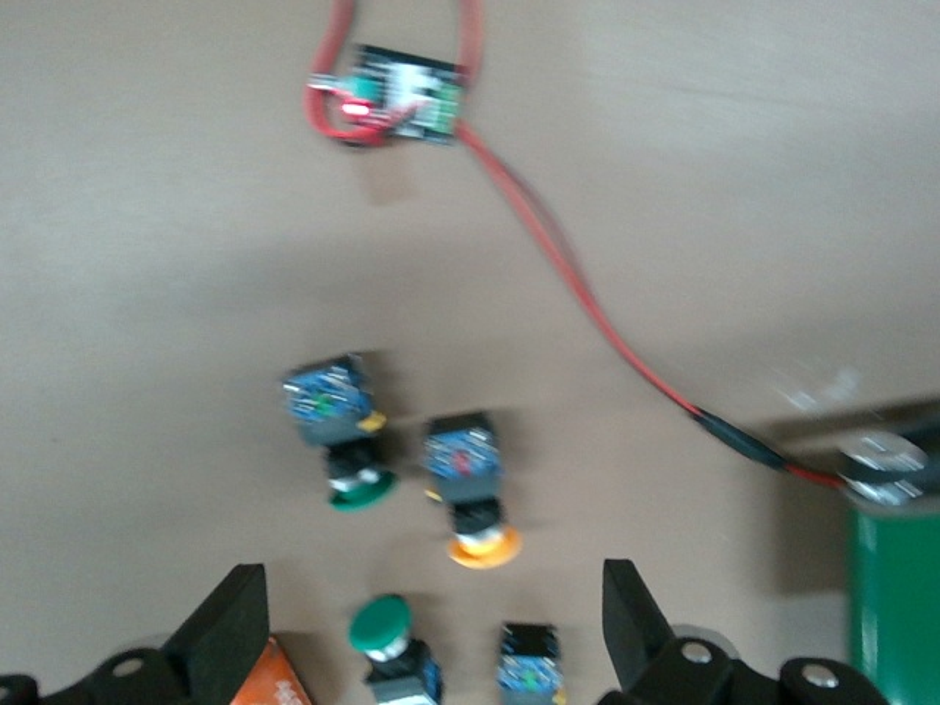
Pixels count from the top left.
Question: How far would my fingertips travel in a straight line to get to the green-capped button near column 389, row 639? [m]
Answer: 0.191m, roughly.

